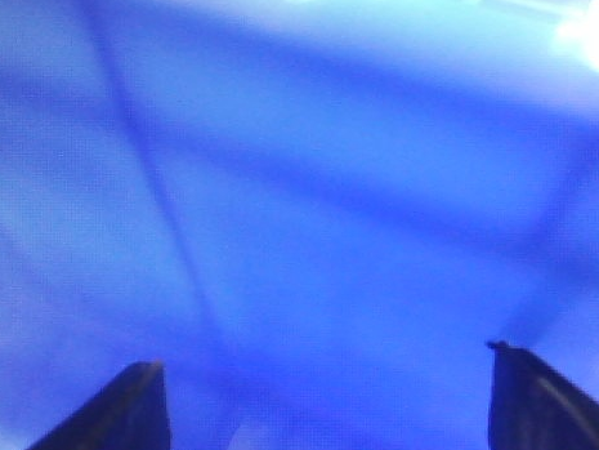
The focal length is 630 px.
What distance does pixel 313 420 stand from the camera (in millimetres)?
216

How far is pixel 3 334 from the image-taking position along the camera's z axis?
235 millimetres

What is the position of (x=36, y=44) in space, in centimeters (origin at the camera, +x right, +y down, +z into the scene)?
(-4.8, -3.3, 12.0)

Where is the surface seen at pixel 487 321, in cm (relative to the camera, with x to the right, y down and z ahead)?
(4.1, 2.1, 13.6)

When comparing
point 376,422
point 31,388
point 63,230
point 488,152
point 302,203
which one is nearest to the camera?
point 488,152

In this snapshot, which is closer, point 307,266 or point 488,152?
point 488,152

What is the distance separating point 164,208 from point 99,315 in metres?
0.086

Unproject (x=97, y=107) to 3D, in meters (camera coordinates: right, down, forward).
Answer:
(-0.040, -0.023, 0.127)

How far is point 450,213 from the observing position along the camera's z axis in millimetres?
114

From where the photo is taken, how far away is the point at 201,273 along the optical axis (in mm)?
166

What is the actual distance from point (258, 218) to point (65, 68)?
47mm

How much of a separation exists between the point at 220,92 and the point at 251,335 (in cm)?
9.1

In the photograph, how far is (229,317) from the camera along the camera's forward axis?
180mm

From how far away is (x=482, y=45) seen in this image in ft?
0.293

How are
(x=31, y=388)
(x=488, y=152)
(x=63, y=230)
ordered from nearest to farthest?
(x=488, y=152) < (x=63, y=230) < (x=31, y=388)

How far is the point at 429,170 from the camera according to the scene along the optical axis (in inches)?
4.27

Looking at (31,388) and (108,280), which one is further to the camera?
(31,388)

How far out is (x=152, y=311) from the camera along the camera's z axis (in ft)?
0.644

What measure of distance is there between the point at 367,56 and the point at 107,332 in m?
0.164

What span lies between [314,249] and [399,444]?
0.313 ft

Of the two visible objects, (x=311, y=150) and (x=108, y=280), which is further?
(x=108, y=280)

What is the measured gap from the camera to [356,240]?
0.428 feet

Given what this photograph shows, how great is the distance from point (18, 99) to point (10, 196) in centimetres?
4.3
